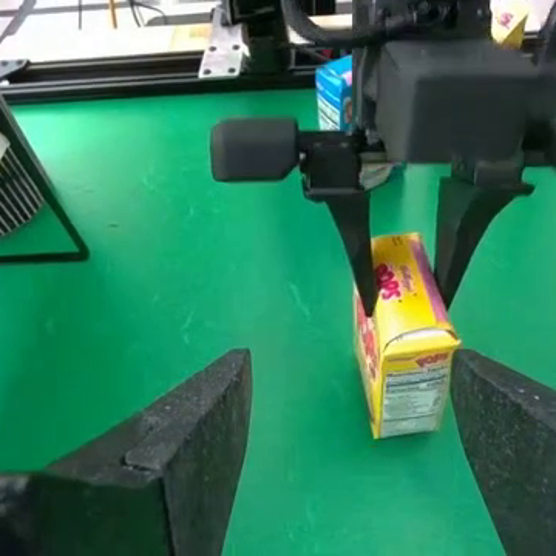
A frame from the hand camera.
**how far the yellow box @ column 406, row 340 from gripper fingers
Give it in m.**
0.138 metres

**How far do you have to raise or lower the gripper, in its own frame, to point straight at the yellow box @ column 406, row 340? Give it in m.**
0.054 metres down

